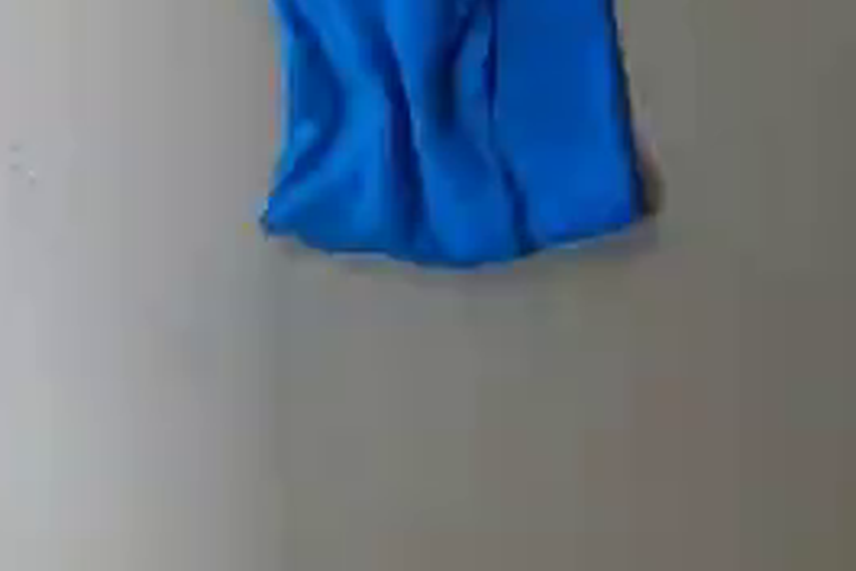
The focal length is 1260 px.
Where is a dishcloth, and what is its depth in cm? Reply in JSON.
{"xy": [457, 85], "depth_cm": 53.5}
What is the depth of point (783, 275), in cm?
55.6
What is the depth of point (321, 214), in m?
0.547
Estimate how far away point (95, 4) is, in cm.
55.0
